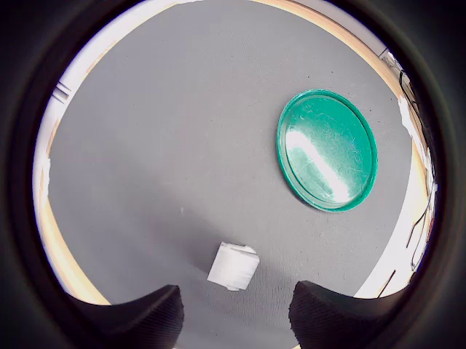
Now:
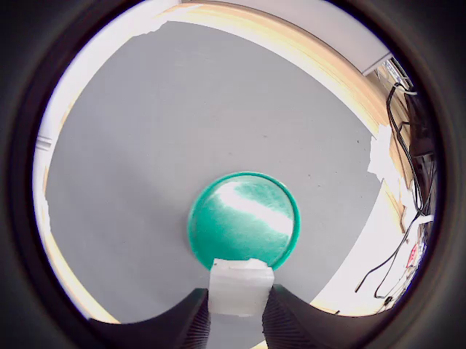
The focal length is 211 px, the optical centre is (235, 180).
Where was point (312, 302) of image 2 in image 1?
[382, 255]
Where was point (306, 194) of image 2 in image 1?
[371, 126]
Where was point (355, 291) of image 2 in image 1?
[406, 247]
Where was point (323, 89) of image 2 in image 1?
[358, 56]
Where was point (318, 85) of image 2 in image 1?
[354, 53]
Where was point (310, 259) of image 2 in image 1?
[384, 196]
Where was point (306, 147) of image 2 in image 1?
[361, 89]
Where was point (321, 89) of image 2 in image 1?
[357, 56]
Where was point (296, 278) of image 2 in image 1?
[375, 219]
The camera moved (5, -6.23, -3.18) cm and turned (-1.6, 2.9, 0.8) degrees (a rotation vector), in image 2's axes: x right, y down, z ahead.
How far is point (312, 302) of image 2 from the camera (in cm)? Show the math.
Same point in image 1: (382, 255)
Lens distortion: too large to triangulate
Estimated depth ≈ 15.5 cm
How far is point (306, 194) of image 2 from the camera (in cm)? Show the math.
Same point in image 1: (371, 126)
Lens distortion: too large to triangulate
Estimated depth ≈ 16.0 cm
